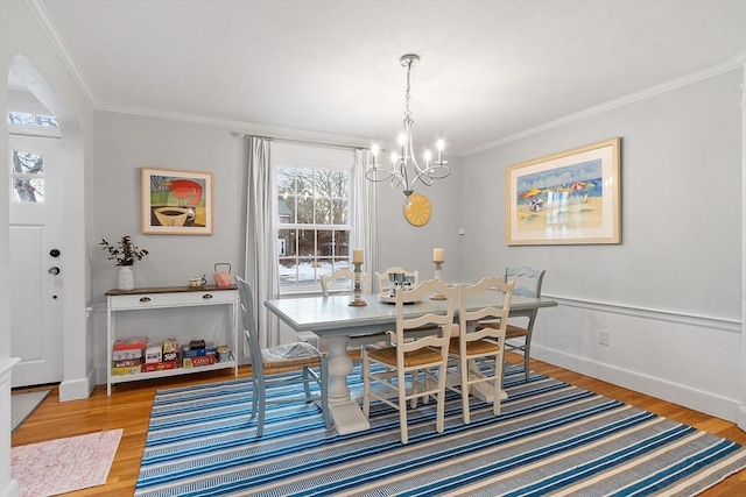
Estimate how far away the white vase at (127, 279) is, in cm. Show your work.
Edge pixels: (126, 265), (126, 290)
Physical size ~ 21.8 cm
Size in pixels = 290 - 265 = 25 px
Focal length ~ 390 px
Depth = focal length * physical size / size in pixels = 390 * 21.8 / 25 = 340.1 cm
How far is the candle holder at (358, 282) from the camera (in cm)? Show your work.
Edge pixels: (357, 262), (357, 307)
Physical size ~ 33.6 cm
Size in pixels = 307 - 262 = 45 px
Depth = focal length * physical size / size in pixels = 390 * 33.6 / 45 = 291.2 cm
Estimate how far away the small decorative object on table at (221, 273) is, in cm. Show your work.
Edge pixels: (222, 262), (222, 288)
Physical size ~ 24.8 cm
Size in pixels = 288 - 262 = 26 px
Depth = focal length * physical size / size in pixels = 390 * 24.8 / 26 = 372.0 cm
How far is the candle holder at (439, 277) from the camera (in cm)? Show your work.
Edge pixels: (439, 261), (438, 300)
Physical size ~ 32.2 cm
Size in pixels = sqrt((439 - 438)**2 + (300 - 261)**2) = 39 px
Depth = focal length * physical size / size in pixels = 390 * 32.2 / 39 = 322.0 cm
